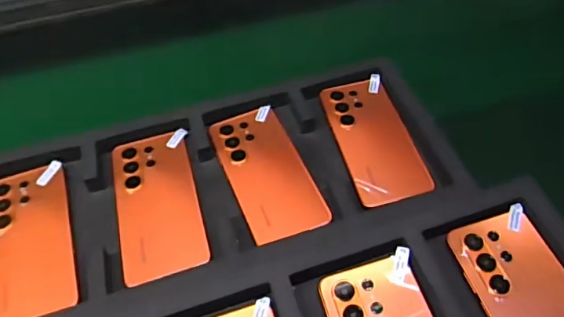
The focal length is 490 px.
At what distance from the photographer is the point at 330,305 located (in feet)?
1.289

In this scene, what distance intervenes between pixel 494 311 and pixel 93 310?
32.2 cm

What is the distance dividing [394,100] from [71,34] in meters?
0.750

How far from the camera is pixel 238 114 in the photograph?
562 millimetres

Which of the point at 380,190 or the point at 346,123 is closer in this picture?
the point at 380,190

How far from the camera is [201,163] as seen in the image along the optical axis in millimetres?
532

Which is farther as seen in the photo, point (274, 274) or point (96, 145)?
point (96, 145)

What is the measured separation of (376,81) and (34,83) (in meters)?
0.751

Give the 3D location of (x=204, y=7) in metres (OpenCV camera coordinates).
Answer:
(-0.161, -0.318, 1.042)

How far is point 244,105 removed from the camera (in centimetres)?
56.9

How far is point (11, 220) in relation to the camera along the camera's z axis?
504mm

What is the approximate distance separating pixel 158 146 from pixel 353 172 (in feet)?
0.700

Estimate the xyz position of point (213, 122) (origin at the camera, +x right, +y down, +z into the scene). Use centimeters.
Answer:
(-7.5, -4.1, 55.7)

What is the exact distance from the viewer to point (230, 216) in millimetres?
488

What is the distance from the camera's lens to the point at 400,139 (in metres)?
0.530

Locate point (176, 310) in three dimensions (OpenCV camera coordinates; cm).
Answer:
(-8.1, 11.8, 39.6)

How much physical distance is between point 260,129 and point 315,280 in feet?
0.659

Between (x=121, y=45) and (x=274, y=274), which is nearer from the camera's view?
(x=274, y=274)

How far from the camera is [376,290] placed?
39.6 cm

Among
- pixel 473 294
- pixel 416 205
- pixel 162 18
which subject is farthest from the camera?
pixel 162 18

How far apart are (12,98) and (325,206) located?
790mm

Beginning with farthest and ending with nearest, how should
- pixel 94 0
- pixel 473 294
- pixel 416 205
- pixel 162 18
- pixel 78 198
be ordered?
pixel 162 18
pixel 94 0
pixel 78 198
pixel 416 205
pixel 473 294

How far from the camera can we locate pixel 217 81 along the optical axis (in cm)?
109.8
